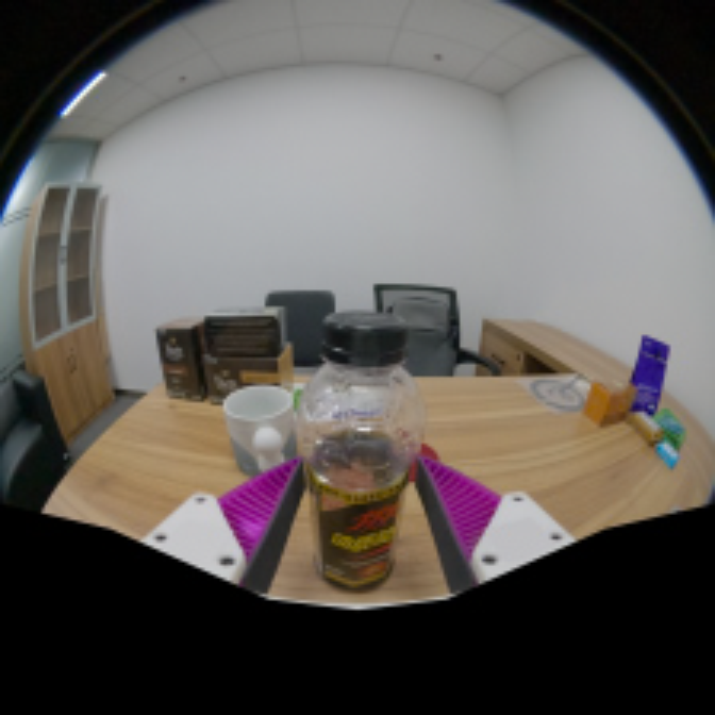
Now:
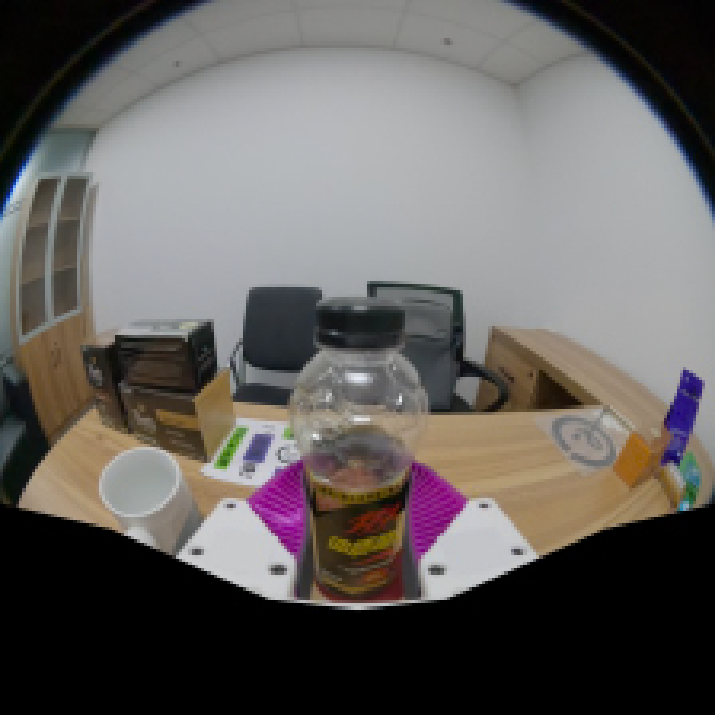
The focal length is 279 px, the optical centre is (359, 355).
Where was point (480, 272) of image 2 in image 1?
[472, 272]
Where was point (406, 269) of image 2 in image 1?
[406, 272]
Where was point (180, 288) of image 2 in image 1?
[198, 295]
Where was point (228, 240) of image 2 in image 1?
[243, 250]
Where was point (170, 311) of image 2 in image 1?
[188, 316]
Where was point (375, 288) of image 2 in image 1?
[380, 291]
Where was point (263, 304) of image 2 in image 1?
[281, 307]
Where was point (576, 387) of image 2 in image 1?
[557, 364]
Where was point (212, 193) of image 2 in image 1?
[226, 205]
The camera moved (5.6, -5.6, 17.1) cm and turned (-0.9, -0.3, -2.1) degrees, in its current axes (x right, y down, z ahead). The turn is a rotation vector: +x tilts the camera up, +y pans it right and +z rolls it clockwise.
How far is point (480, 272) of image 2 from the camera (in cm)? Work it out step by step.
Match in image 1: (472, 272)
Lens distortion: too large to triangulate
Depth by eye: about 145.6 cm
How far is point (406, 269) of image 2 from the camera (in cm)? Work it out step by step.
Match in image 1: (406, 272)
Lens distortion: small
With the camera's turn undone = (406, 272) rotated by (0.9, 0.3, 2.1) degrees = (411, 269)
Parallax in x = 411 - 406 = 5 px, too small to triangulate
Depth by eye: about 144.4 cm
